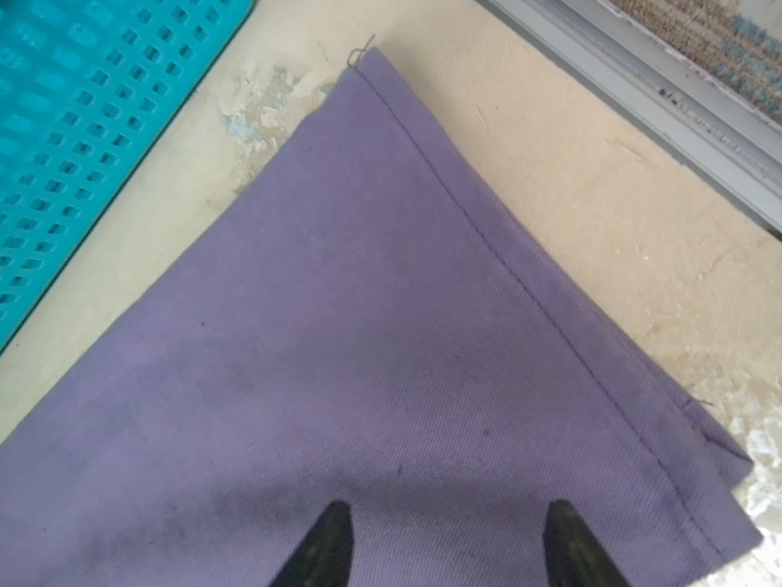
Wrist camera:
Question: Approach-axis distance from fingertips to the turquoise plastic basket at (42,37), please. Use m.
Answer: Roughly 0.118 metres

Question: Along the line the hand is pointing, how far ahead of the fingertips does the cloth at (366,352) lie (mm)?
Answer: Roughly 83 millimetres

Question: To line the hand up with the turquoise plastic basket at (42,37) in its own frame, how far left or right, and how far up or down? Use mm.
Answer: Left: 155 millimetres / up: 98 millimetres

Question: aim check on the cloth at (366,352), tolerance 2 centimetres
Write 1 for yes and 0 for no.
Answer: 0

